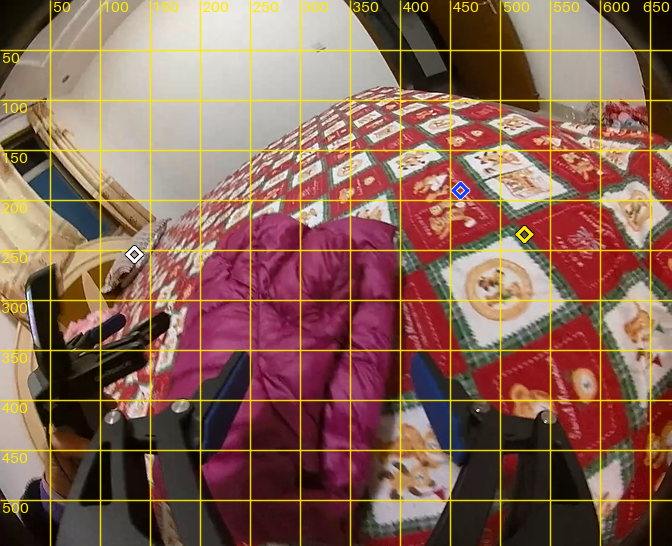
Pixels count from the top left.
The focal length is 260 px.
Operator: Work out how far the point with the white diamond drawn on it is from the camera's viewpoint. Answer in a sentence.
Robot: The photo places the point with the white diamond drawn on it at a depth of 47.7 in.
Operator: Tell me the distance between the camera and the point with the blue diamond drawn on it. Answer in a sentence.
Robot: The photo places the point with the blue diamond drawn on it at a depth of 9.3 in.
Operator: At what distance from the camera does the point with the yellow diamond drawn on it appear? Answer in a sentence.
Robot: The camera's distance to the point with the yellow diamond drawn on it comes out to 6.4 in.
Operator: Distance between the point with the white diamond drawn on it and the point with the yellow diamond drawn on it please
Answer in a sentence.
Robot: The point with the yellow diamond drawn on it lies at a distance from the point with the white diamond drawn on it of about 66.4 in.
